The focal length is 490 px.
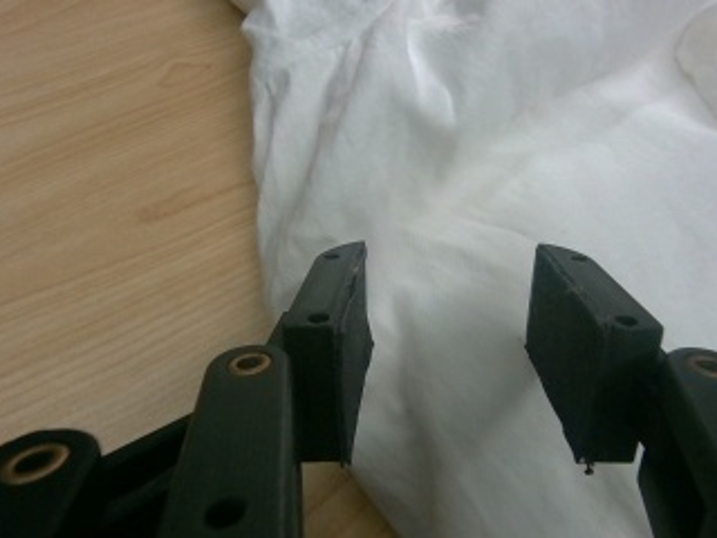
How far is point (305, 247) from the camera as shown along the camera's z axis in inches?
5.40

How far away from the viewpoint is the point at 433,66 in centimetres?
15.7

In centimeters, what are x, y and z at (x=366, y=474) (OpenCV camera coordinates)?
(0.2, 5.2, 12.5)

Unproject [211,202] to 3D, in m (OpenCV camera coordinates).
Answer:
(-0.049, -0.022, 0.168)

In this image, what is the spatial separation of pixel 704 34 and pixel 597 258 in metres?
0.125

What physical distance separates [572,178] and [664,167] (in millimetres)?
39

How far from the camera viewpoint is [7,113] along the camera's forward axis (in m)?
0.188

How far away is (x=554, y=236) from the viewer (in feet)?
0.503

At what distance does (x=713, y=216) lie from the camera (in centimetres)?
16.0

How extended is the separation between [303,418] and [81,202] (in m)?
0.129

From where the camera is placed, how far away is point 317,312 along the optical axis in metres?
0.080

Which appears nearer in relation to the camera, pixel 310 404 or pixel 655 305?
pixel 310 404

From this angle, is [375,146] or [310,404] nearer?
[310,404]

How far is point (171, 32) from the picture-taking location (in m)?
0.212

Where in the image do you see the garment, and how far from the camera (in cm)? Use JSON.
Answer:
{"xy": [603, 144], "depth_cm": 17.4}

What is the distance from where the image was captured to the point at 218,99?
0.631 feet

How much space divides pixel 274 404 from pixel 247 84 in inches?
6.45
